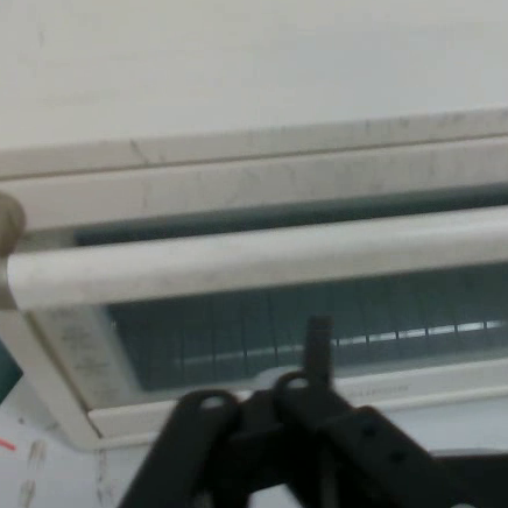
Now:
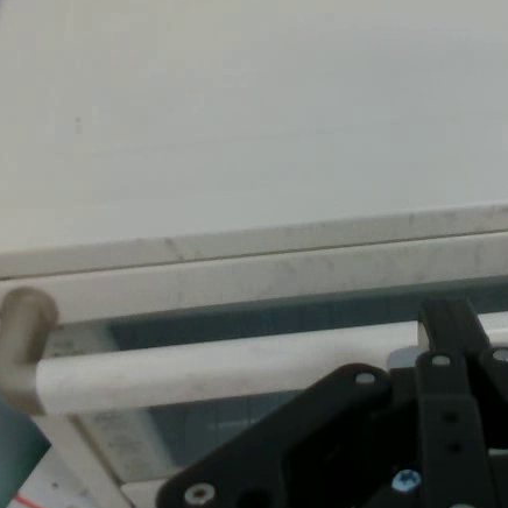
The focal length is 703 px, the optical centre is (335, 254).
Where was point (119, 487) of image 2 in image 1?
[86, 414]
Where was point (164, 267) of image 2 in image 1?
[130, 172]
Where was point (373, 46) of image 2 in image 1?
out of view
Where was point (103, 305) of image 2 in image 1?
[70, 212]
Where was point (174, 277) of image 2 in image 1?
[139, 183]
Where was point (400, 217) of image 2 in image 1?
[358, 124]
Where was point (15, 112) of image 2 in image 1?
out of view
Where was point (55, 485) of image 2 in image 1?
[21, 420]
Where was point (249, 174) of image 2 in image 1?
[212, 84]
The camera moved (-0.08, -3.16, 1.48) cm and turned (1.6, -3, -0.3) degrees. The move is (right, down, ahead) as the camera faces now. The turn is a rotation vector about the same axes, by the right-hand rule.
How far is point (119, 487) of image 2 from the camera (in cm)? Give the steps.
Match in image 1: (86, 414)
Lens distortion: small
With the camera's turn undone = (86, 414) rotated by (-1.6, 3, 0.3) degrees = (124, 431)
Parallax in y = 431 − 487 = -56 px
Pixels from centre = 431 − 254 = 177 px
Depth = (focal length × move down − pixels from centre × move ahead) / parallax = (703 × (-3.16) − 177 × 1.48) / (-56) = (-2221.48 − 261.96) / (-56) = -2483.44 / (-56) = 44.3 cm
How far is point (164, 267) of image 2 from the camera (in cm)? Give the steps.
Match in image 1: (130, 172)
Lens distortion: small
With the camera's turn undone = (130, 172) rotated by (-1.6, 3, 0.3) degrees = (170, 192)
Parallax in y = 192 − 267 = -75 px
Pixels from centre = 192 − 254 = -62 px
Depth = (focal length × move down − pixels from centre × move ahead) / parallax = (703 × (-3.16) − (-62) × 1.48) / (-75) = (-2221.48 − (-91.76)) / (-75) = -2129.72 / (-75) = 28.4 cm
